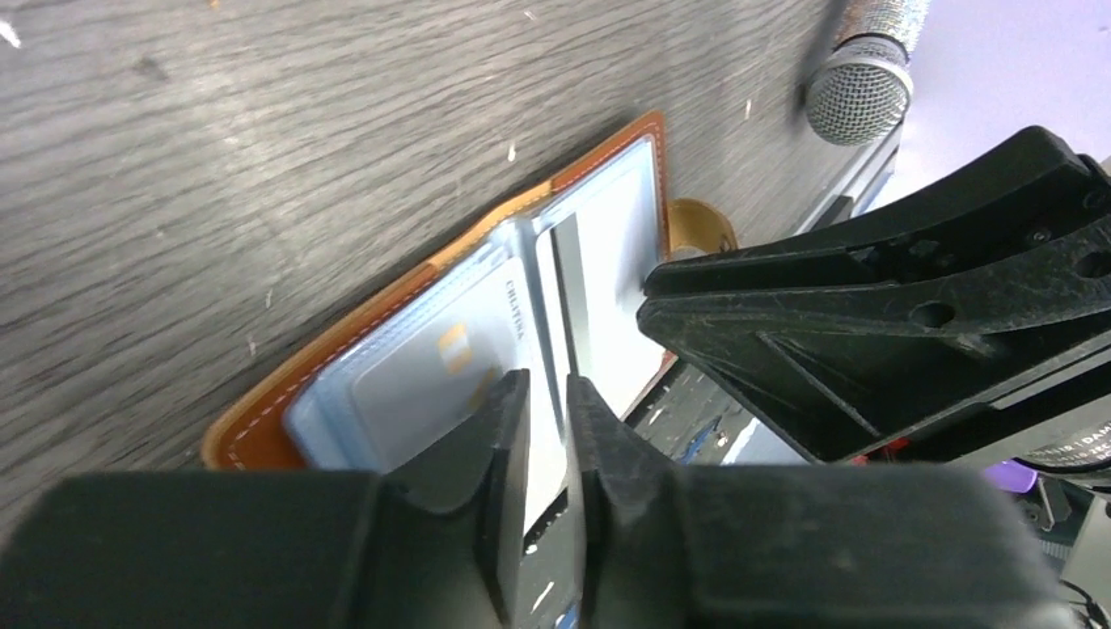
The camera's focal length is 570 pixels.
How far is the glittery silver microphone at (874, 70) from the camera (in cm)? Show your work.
Actual span ≈ 4.1 cm
Endpoints: (825, 61), (910, 77)
Apparent span = √((910 - 825)² + (77 - 61)²) = 86 px
Distance from the camera = focal length × actual span / apparent span = 570 × 4.1 / 86 = 27.2 cm
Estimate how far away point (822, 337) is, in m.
0.166
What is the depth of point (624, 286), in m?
0.191
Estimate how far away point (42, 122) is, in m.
0.075
